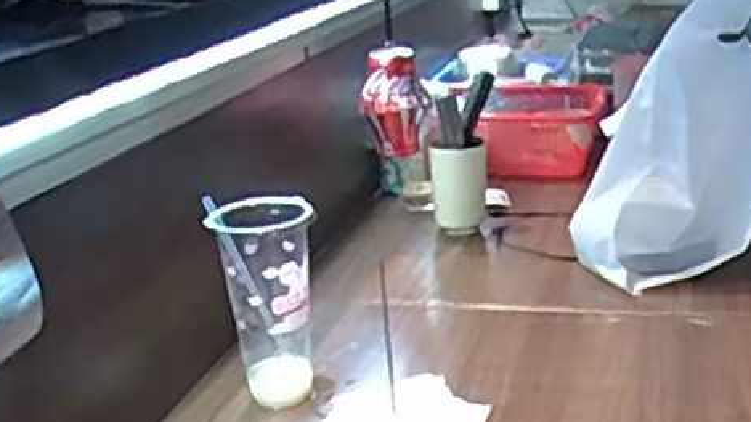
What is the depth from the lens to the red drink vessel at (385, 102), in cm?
128.8
